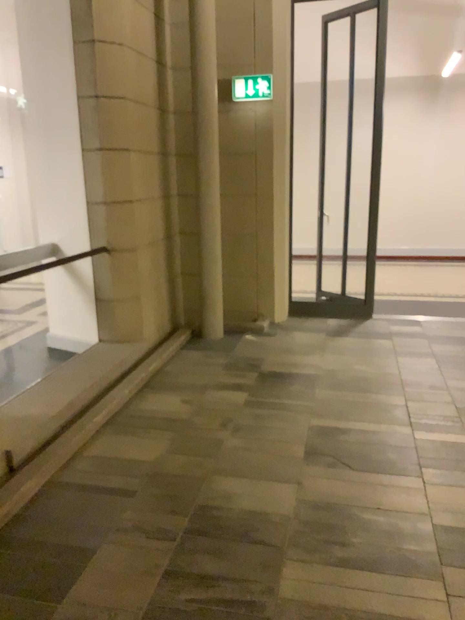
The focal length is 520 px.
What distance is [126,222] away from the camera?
4.27 m

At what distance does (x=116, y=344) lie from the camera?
444 centimetres

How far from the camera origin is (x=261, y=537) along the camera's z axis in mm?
2189

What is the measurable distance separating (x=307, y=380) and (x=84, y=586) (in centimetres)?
225

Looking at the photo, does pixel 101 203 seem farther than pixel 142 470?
Yes

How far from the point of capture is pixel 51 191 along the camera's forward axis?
4.33m

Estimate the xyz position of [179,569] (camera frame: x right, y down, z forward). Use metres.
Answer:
(-0.20, 1.04, 2.03)

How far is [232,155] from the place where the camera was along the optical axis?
16.3 feet

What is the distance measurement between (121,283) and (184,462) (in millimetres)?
2002

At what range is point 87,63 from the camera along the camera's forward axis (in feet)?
12.8

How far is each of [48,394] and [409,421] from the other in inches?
89.1

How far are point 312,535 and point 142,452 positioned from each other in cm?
109

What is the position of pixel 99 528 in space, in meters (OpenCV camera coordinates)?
(-0.57, 0.98, 2.26)

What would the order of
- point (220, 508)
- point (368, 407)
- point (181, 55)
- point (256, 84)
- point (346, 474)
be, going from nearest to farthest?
point (220, 508), point (346, 474), point (368, 407), point (181, 55), point (256, 84)

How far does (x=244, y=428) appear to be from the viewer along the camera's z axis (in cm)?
314

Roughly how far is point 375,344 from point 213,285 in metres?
1.53

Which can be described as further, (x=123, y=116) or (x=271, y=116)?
(x=271, y=116)

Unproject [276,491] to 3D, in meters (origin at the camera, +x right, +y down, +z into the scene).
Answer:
(0.21, 0.91, 2.50)

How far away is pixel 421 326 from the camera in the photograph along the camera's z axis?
16.4ft

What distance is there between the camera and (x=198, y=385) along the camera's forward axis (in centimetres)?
381

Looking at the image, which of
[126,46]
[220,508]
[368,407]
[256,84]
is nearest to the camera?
[220,508]

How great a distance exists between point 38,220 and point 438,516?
12.1ft

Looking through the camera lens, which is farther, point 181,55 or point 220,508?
point 181,55
